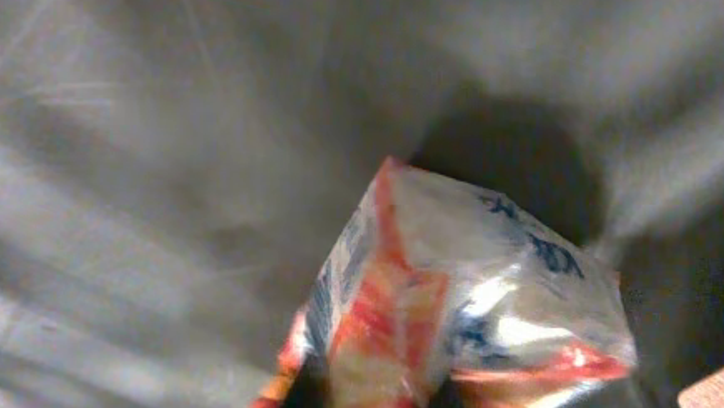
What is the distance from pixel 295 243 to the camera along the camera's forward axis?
0.100 metres

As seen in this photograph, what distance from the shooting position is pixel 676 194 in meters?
0.091

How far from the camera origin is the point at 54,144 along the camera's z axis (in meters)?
0.087

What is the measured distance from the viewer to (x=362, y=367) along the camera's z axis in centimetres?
7.5

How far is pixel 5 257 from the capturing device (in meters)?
0.103

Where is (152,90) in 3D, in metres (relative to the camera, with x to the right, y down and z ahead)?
(-0.032, -0.017, 0.082)

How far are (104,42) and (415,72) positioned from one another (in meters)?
0.045

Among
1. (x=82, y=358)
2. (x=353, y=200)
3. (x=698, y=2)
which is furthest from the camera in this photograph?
(x=82, y=358)

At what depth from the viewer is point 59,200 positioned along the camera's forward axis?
95 millimetres

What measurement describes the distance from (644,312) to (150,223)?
93 mm

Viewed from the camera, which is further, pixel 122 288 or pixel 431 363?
pixel 122 288

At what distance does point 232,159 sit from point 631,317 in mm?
80

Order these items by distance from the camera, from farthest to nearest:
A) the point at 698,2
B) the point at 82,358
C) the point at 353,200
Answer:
the point at 82,358
the point at 353,200
the point at 698,2

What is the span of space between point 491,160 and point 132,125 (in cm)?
5.8

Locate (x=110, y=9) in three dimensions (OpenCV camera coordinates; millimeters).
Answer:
(-35, -27, 75)

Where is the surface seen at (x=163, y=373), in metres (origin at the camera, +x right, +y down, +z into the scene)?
(-0.044, 0.038, 0.122)

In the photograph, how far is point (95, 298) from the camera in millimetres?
109

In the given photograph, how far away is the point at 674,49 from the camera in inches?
3.03

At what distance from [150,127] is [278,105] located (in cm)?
2.1

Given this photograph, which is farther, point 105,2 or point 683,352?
point 683,352

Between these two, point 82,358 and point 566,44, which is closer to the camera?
point 566,44

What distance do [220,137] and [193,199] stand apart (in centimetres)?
1.4

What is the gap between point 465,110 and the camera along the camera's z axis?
0.084 meters
